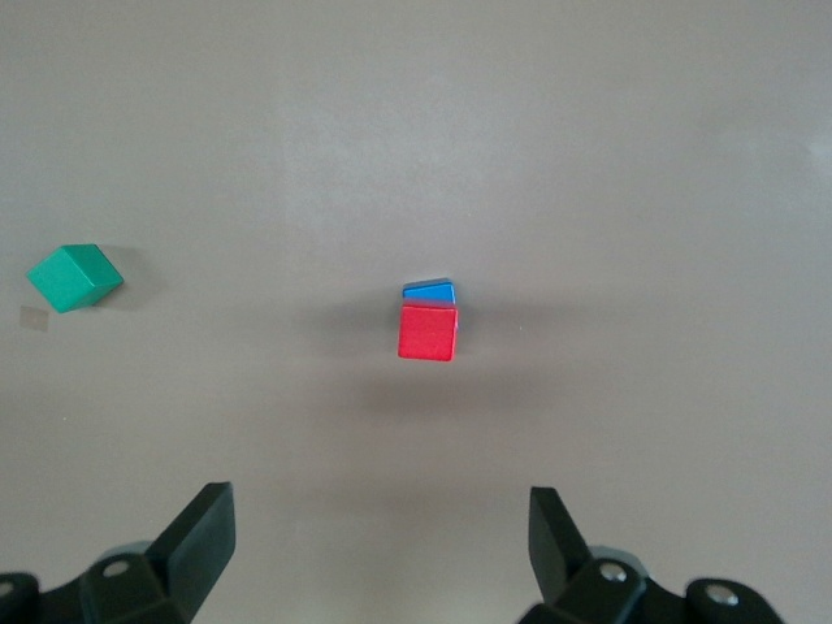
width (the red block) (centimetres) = 4.8
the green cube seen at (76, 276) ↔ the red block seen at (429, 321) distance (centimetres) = 34.6
